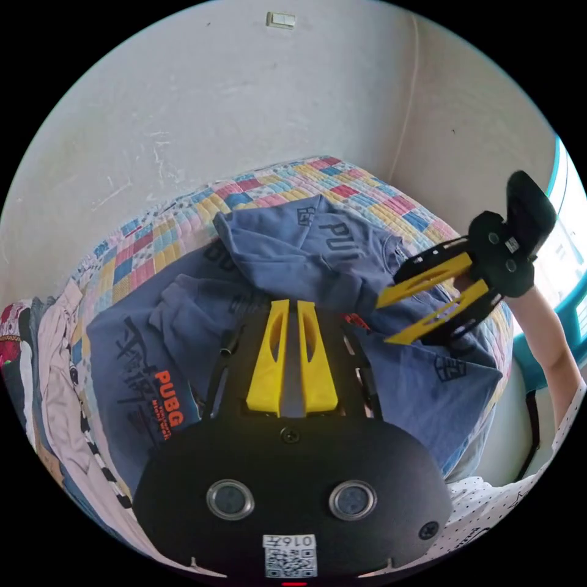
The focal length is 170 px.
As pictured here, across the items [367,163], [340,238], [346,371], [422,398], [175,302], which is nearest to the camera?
[346,371]

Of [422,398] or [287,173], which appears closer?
[422,398]

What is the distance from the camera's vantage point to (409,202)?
1.287 ft

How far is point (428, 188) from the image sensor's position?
29.32 inches

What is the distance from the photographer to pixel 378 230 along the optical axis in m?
0.301

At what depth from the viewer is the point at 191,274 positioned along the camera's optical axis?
24.8 cm

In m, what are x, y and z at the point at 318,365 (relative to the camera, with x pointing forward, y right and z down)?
(0.075, 0.010, 0.031)

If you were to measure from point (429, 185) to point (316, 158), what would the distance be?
80.1cm

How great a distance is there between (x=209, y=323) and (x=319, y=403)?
0.607 ft

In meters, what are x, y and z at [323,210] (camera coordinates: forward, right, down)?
(0.339, 0.059, -0.191)

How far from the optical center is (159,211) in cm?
36.9

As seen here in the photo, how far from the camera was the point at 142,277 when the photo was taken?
0.263 metres

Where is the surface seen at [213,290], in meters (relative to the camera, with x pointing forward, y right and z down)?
(0.226, -0.117, -0.012)

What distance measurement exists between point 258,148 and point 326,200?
0.322 meters

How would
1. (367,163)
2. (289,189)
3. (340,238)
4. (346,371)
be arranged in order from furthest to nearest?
(367,163) > (289,189) > (340,238) > (346,371)

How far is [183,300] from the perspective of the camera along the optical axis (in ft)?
0.712

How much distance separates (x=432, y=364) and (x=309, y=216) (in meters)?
0.327

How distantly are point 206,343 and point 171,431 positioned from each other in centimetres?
12.6

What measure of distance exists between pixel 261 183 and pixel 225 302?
38.6cm

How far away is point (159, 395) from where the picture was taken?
0.158 m

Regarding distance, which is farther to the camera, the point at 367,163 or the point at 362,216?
the point at 367,163

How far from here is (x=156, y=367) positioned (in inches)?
6.90

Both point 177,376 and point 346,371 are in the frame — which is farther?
point 177,376
